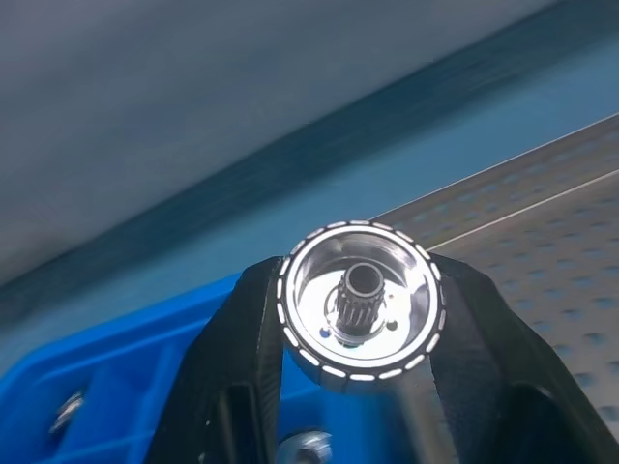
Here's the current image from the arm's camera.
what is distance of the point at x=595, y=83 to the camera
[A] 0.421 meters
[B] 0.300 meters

[B]

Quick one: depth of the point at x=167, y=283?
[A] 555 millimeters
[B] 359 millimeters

[B]

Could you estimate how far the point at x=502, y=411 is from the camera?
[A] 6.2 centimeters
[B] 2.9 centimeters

[A]

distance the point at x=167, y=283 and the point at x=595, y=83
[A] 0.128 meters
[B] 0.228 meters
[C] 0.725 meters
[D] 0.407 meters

[D]

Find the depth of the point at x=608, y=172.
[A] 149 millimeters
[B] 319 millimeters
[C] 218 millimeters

[C]

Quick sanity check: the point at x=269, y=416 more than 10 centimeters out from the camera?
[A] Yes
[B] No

[B]

